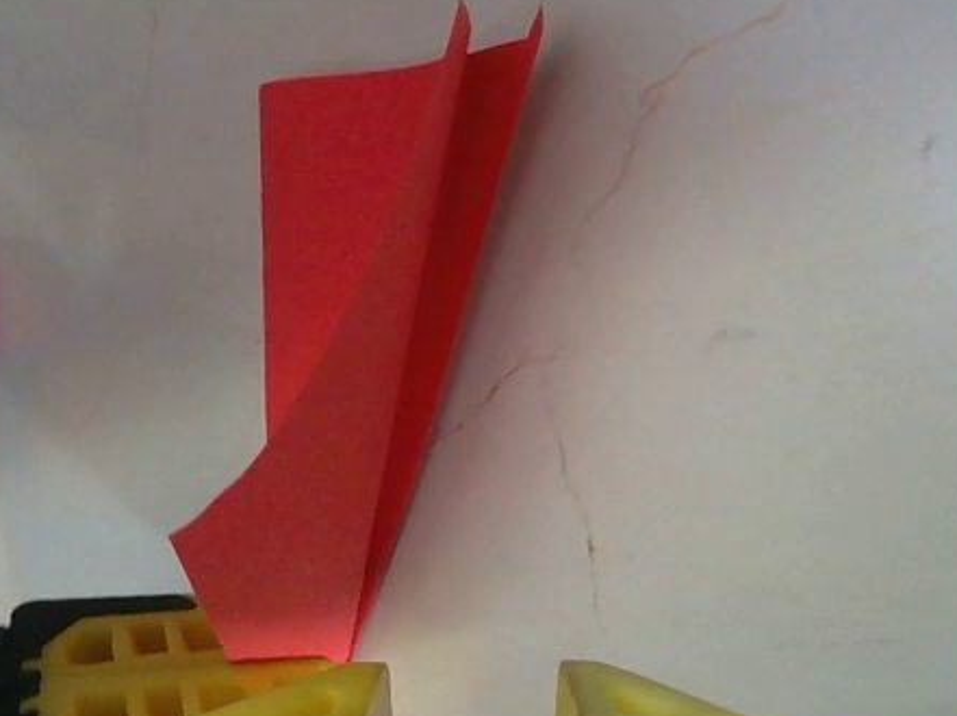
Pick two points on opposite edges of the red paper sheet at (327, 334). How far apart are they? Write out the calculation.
True span ≈ 12.4 cm
Endpoints: (239, 657), (400, 69)
Apparent span = sqrt((400 - 239)^2 + (657 - 69)^2) = 610 px
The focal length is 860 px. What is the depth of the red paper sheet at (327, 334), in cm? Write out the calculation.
Distance = focal length * true span / apparent span = 860 * 12.4 / 610 = 17.5 cm
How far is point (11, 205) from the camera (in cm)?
32.1
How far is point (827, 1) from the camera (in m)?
0.115
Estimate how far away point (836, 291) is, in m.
0.118
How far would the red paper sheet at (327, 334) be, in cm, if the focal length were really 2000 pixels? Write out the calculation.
Distance = focal length * true span / apparent span = 2000 * 12.4 / 610 = 40.7 cm
